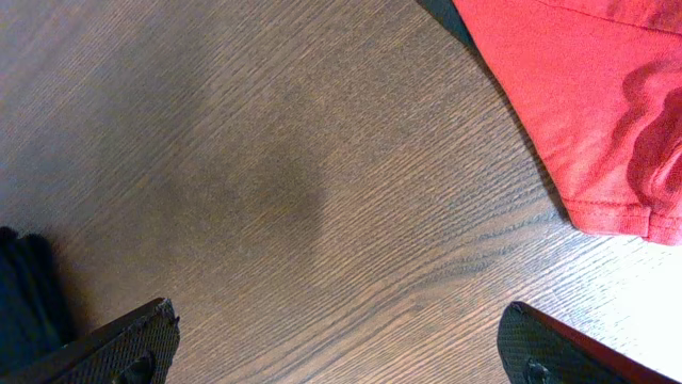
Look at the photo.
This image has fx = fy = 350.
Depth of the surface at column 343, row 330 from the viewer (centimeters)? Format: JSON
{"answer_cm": 21.8}

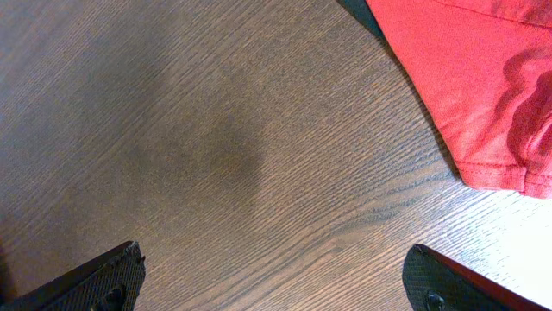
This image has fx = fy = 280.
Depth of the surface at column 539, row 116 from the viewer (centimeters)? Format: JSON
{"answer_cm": 16.0}

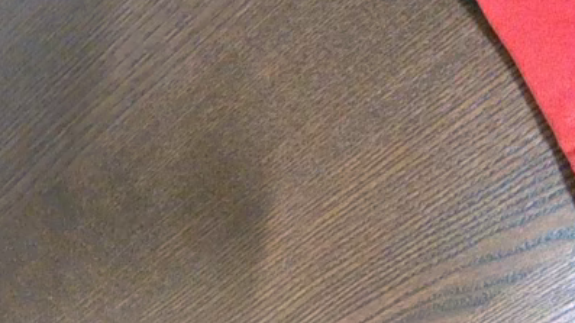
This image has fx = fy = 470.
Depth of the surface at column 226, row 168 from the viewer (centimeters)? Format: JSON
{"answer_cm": 22.9}

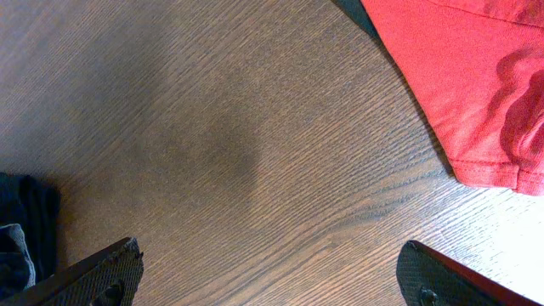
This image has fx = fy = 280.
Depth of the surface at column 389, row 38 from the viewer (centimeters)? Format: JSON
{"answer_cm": 19.1}

